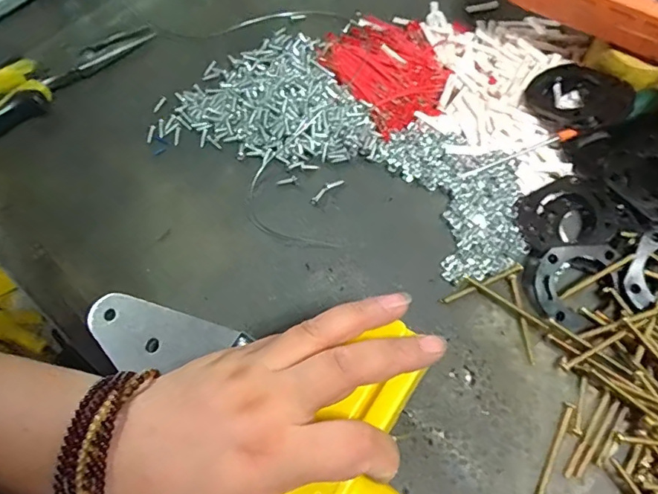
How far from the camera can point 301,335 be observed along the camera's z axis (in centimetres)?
23.7

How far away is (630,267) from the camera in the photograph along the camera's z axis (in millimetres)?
306

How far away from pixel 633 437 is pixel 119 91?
1.335 feet

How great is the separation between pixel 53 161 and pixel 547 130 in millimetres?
366

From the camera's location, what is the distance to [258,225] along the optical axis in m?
0.330

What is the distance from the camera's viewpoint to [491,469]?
0.271m

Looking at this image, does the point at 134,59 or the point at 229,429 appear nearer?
the point at 229,429

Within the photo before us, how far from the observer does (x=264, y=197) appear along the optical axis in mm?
338

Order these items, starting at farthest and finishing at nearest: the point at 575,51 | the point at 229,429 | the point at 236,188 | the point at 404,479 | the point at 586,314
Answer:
1. the point at 575,51
2. the point at 236,188
3. the point at 586,314
4. the point at 404,479
5. the point at 229,429

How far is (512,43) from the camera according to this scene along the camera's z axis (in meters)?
0.384

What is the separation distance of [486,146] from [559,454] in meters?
0.198

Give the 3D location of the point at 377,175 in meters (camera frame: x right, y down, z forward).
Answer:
(0.033, -0.050, 0.349)

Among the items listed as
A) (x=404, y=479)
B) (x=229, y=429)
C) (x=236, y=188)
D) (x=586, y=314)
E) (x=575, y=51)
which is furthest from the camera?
(x=575, y=51)

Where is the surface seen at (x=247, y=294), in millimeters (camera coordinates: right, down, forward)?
(-53, 30, 315)

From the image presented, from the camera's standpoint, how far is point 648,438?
27.2 cm

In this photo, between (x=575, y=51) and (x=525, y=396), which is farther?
(x=575, y=51)

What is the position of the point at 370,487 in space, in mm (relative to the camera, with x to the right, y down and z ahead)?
(19, 111, 229)

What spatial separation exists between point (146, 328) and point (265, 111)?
0.172m

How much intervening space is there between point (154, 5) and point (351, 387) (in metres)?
0.349

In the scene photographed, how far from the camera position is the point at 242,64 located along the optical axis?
1.249ft

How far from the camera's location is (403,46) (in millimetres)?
383

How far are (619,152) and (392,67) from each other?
164mm

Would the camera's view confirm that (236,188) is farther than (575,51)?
No
